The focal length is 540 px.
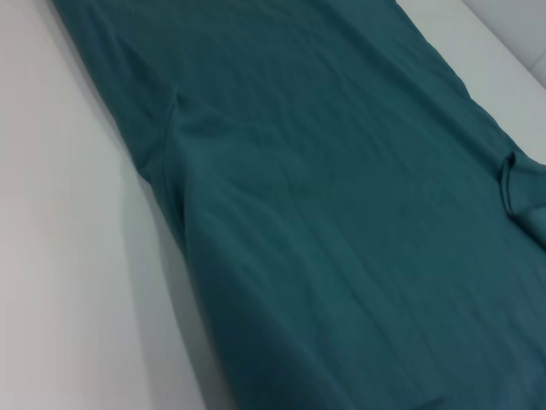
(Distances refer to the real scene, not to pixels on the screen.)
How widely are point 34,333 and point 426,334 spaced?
0.203 m

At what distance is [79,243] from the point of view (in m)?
0.222

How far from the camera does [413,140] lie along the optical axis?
1.577ft

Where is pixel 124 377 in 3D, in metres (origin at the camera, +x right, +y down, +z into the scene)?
(-0.053, 0.062, 0.194)

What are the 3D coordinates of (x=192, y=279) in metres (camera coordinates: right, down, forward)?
(-0.036, 0.033, 0.240)

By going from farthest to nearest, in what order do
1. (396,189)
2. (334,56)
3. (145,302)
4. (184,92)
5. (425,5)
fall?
1. (425,5)
2. (334,56)
3. (396,189)
4. (184,92)
5. (145,302)

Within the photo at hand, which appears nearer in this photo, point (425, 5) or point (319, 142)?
point (319, 142)

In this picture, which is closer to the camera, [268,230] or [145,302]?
[145,302]

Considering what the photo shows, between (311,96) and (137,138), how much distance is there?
0.626 ft

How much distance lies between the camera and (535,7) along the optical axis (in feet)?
3.179

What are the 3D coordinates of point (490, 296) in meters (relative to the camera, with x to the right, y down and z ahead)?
(0.146, 0.062, 0.368)

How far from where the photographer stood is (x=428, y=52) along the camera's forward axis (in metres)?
0.686

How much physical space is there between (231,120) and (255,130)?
19mm

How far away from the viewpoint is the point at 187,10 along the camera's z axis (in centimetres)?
42.0

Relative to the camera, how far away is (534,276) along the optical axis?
42.5cm

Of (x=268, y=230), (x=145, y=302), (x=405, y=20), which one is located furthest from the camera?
(x=405, y=20)

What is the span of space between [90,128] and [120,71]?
0.052 m

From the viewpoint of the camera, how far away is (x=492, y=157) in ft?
1.742

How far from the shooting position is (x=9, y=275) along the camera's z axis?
0.645 feet

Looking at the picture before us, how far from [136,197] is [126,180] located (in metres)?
0.011

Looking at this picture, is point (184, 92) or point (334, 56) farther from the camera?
point (334, 56)

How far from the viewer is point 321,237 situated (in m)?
0.302

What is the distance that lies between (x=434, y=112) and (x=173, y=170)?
0.356 meters
